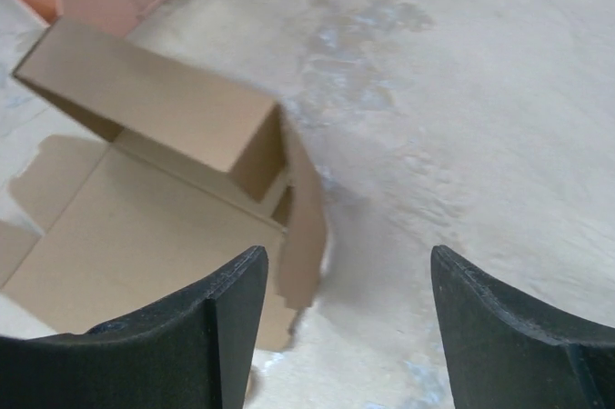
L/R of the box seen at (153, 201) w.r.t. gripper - Left.
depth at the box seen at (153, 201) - 311 millimeters.
